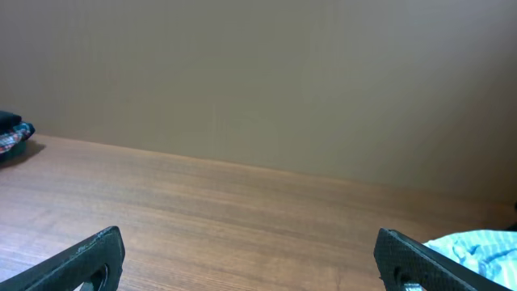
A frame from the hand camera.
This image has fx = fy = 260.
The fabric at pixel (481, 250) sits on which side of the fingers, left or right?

right

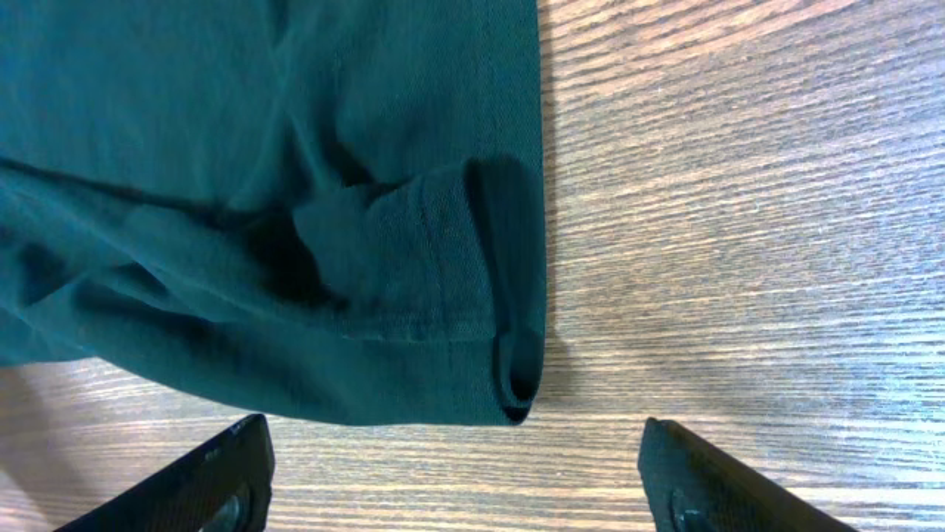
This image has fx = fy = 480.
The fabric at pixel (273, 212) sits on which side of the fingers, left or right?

left

